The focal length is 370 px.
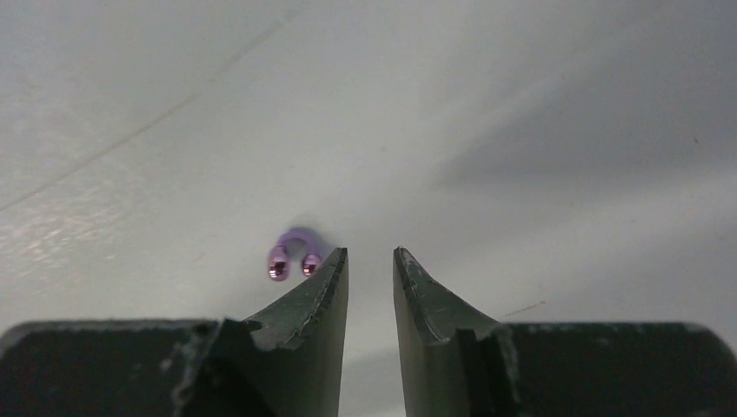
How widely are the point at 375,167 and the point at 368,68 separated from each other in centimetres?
4.5

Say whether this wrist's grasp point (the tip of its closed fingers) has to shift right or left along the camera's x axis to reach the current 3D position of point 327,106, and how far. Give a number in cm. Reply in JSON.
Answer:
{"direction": "left", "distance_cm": 1.9}

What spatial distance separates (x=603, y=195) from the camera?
7.53 inches

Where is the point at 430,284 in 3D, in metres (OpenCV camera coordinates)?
(0.016, 0.020, 0.101)

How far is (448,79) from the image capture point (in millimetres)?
158

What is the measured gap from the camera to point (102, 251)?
0.644 feet

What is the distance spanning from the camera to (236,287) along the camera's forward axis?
0.21m

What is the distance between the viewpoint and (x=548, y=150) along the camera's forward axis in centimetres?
17.7

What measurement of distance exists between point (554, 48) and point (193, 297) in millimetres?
223

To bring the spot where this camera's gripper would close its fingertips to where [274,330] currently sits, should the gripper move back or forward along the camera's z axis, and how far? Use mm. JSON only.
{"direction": "back", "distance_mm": 110}

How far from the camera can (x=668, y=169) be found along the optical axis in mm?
185

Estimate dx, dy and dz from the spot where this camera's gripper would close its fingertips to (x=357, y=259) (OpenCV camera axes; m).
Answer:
(-0.007, 0.010, 0.056)

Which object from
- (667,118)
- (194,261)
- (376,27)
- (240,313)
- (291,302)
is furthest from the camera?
(240,313)

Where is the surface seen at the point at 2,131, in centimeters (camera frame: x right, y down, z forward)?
(-16.1, -3.4, 16.1)

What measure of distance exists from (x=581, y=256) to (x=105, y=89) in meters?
0.25

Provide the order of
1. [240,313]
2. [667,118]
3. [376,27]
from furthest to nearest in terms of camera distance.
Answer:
[240,313] → [667,118] → [376,27]

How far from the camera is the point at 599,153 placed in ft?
0.59

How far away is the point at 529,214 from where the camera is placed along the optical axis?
0.20 m

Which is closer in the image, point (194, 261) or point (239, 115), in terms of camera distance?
point (239, 115)

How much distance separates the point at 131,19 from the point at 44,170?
87 millimetres

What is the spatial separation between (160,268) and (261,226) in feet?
0.21

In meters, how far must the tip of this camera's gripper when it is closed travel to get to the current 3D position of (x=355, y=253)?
0.06

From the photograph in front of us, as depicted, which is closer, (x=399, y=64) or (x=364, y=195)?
(x=399, y=64)

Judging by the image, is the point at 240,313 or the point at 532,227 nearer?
the point at 532,227

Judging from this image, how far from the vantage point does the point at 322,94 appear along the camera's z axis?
0.523 feet

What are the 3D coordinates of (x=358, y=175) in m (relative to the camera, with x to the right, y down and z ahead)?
(-0.006, -0.017, 0.179)

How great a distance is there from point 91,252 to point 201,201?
0.07 metres
